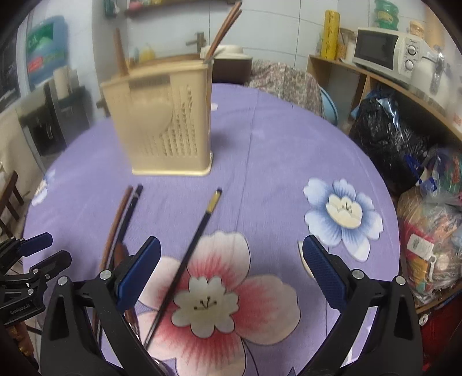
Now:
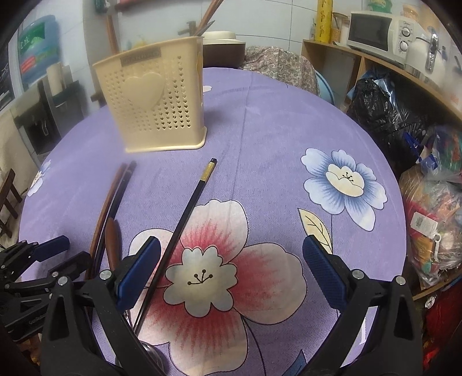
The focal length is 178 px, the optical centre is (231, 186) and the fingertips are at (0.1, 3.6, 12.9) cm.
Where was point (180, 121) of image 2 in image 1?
[188, 148]
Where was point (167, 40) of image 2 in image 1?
[177, 63]
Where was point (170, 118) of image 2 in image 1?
[178, 145]
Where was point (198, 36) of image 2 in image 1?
[208, 65]
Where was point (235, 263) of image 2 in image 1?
[237, 292]
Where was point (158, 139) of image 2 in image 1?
[165, 164]
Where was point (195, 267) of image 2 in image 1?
[200, 295]
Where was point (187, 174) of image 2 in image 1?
[193, 202]
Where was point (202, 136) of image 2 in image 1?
[208, 163]
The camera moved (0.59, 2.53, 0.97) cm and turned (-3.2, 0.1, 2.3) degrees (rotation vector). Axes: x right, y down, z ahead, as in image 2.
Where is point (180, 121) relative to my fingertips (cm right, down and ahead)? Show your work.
Match in image 1: (188, 148)
Lens distortion: too large to triangulate
Depth by eye: about 21.4 cm
Right of the camera: about -6.6 cm
Down from the camera: about -8.5 cm
Offset = (right, down, depth) - fingertips = (-6.6, -8.5, 21.4) - (0.1, 3.6, 12.9) = (-6.7, -12.1, 8.5) cm
Is that point where the fingertips would close? no
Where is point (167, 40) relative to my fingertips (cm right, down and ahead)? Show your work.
Match in image 1: (177, 63)
Lens distortion: too large to triangulate
Depth by eye: about 13.0 cm
Right of the camera: about -6.7 cm
Down from the camera: about -15.2 cm
Offset = (right, down, depth) - fingertips = (-6.7, -15.2, 13.0) - (0.1, 3.6, 12.9) = (-6.8, -18.8, 0.1) cm
Is that point where the fingertips would close? no
